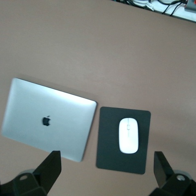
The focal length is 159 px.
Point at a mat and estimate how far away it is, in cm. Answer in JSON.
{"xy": [108, 151], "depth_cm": 52.0}
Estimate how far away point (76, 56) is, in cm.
51.8
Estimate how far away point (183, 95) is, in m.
0.49
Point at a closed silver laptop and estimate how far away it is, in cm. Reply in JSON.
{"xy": [49, 118], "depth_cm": 52.9}
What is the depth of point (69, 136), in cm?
52.4
